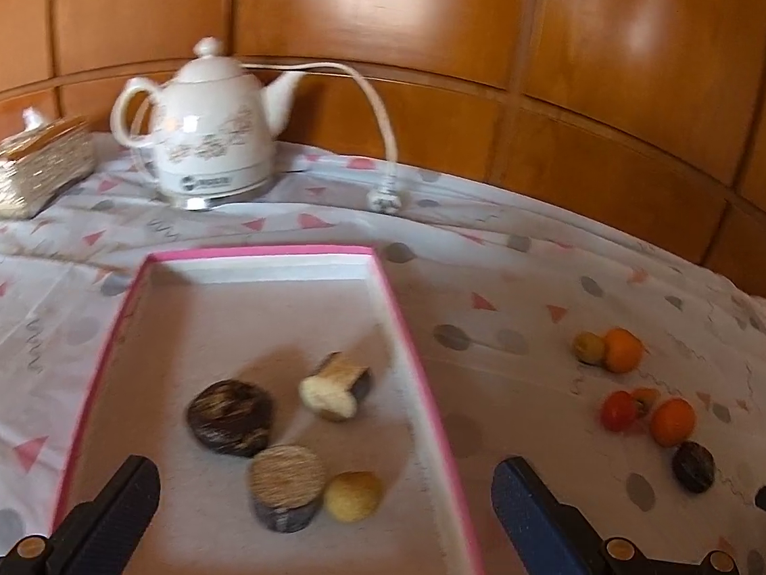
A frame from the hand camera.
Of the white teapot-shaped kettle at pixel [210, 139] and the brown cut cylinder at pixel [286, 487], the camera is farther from the white teapot-shaped kettle.
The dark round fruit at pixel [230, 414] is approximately 0.05 m in width.
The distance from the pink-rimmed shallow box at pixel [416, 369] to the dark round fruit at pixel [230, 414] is 0.11 m.
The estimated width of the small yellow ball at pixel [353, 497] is 0.03 m.
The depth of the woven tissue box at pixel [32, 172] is 0.42 m.
